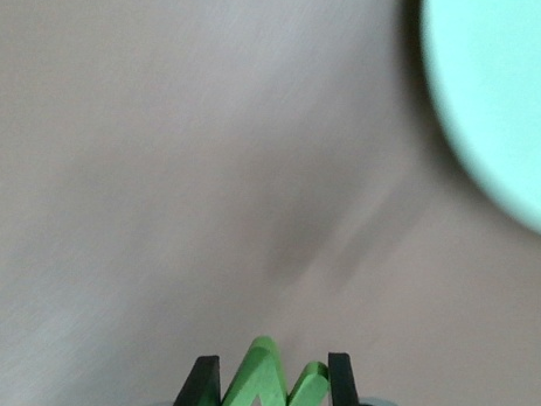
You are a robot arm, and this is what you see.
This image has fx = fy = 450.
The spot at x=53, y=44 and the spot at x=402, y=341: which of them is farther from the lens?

spot at x=402, y=341

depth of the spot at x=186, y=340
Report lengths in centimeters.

21.4

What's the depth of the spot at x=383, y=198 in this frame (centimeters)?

20.6

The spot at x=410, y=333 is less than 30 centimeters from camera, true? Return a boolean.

true

